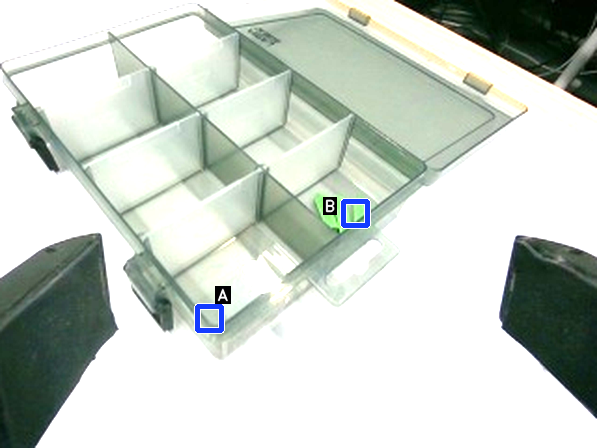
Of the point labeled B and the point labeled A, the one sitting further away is the point labeled B.
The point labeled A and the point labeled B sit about 95 mm from each other.
